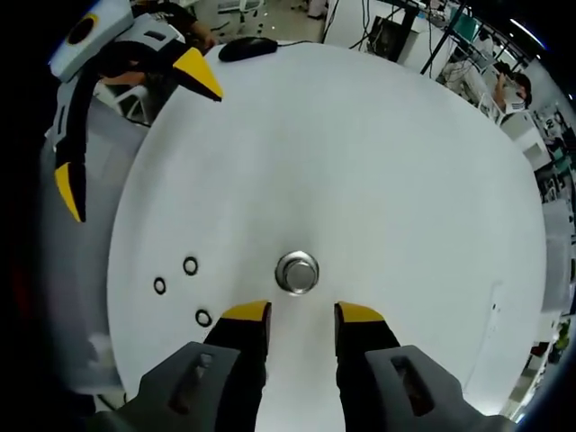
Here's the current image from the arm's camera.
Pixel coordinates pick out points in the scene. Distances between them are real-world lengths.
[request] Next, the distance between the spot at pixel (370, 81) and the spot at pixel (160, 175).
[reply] 339 millimeters
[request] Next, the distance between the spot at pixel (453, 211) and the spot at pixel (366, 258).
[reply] 147 millimeters
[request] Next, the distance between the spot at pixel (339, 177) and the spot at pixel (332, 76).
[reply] 187 millimeters
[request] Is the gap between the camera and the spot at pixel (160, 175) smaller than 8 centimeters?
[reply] nope
